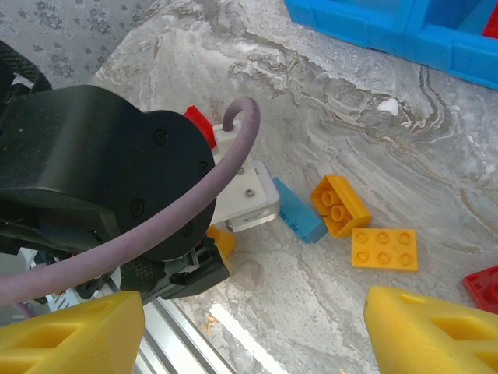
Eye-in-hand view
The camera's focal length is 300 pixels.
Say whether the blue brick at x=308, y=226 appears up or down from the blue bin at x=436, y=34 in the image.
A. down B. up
A. down
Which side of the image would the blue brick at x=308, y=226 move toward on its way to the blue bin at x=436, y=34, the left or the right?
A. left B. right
B. right
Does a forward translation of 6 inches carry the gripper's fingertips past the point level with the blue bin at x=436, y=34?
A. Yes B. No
B. No
